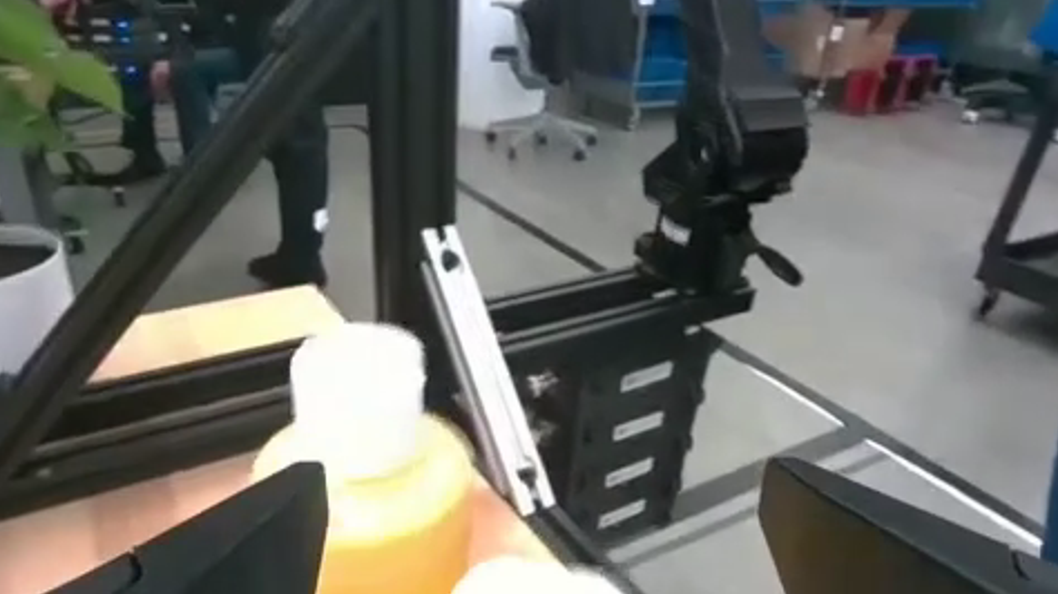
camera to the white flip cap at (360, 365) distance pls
15.2 cm

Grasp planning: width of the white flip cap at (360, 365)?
2.7 cm

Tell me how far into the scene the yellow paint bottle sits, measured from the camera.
15.5 cm

